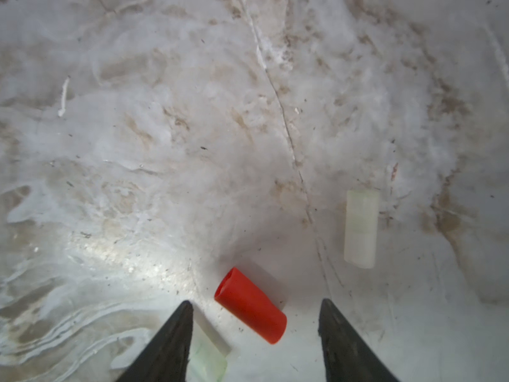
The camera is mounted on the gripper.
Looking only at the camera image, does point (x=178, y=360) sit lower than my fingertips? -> yes
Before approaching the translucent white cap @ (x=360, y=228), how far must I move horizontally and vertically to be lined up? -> 5.6 centimeters right / 1.8 centimeters up
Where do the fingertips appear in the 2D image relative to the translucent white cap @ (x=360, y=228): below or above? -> below
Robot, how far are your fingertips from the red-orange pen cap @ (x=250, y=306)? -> 1.6 centimeters
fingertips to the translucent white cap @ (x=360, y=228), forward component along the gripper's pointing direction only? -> 3.4 centimeters
